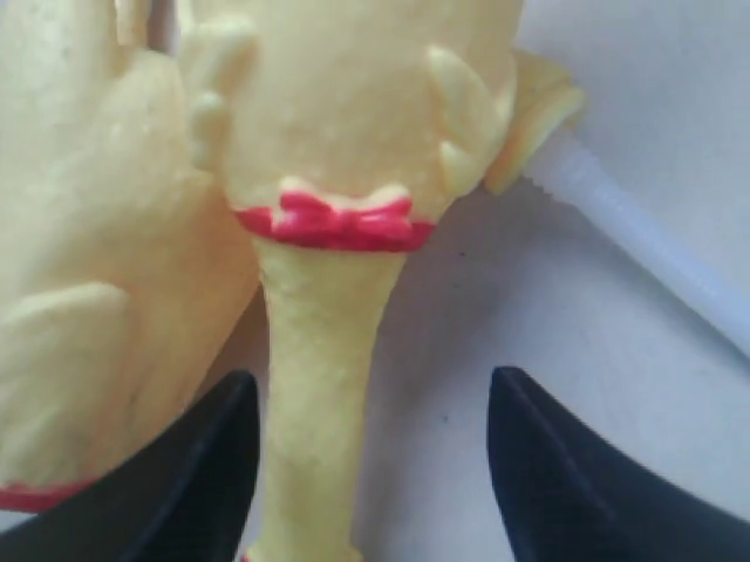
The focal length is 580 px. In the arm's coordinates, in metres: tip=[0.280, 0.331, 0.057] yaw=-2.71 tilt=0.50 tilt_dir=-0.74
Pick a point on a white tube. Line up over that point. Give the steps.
White tube: pixel (564, 169)
Where the gripper would land: (414, 374)
Gap right in the image ~ 0.048 m
Gap up in the image ~ 0.068 m
Image right, in the arm's axes = (cos(yaw), sin(yaw)) = (cos(-2.71), sin(-2.71)) = (-0.908, -0.418)
Image up, in the arm's axes = (-sin(yaw), cos(yaw)) = (0.418, -0.908)
Move = gap right * image right + gap up * image up = 0.048 * (-0.908, -0.418) + 0.068 * (0.418, -0.908) = (-0.015, -0.082) m
Goal = tip + move = (0.280, 0.331) + (-0.015, -0.082) = (0.265, 0.249) m
Length of the move = sqrt((-0.015)**2 + (-0.082)**2) = 0.083 m
Lined up before moving (within 0.02 m)? 0.083 >= 0.02, so no
